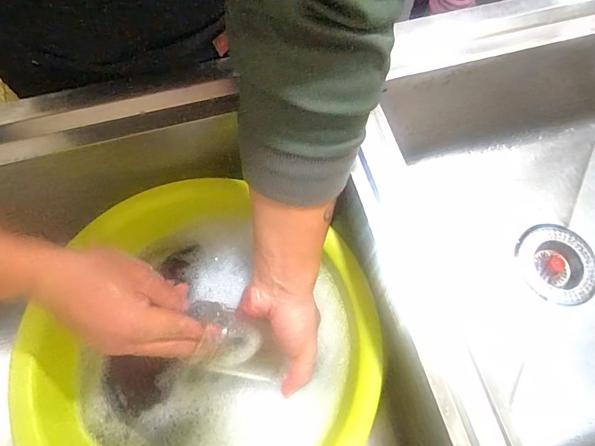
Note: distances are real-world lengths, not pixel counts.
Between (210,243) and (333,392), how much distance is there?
220mm

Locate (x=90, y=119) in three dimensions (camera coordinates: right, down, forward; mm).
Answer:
(-220, -110, 413)

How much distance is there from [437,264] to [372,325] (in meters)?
0.24

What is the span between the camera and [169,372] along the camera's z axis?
431mm

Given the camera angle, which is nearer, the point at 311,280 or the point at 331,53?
the point at 331,53

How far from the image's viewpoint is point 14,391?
0.39 meters

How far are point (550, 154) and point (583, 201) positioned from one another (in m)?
0.09

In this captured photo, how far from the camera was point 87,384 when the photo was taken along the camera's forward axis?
0.42 m

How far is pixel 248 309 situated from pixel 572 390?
1.384 ft

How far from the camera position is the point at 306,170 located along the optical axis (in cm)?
29.7

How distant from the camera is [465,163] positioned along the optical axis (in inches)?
24.32

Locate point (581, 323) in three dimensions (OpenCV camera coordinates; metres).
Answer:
(0.380, 0.134, 0.524)

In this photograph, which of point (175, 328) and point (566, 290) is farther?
point (566, 290)

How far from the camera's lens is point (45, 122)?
15.68 inches

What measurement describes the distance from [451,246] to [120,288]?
1.533 feet

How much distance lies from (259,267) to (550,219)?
1.515 ft

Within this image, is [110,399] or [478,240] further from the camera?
[478,240]

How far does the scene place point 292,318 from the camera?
1.271 ft

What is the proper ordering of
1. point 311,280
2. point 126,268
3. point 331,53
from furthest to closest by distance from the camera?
1. point 311,280
2. point 126,268
3. point 331,53

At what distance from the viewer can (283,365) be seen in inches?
15.84

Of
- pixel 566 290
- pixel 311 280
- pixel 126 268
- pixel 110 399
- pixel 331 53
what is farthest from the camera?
pixel 566 290

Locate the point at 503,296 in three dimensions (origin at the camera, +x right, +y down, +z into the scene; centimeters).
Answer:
(29.2, 10.5, 55.6)

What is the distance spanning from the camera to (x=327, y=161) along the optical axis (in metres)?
0.30
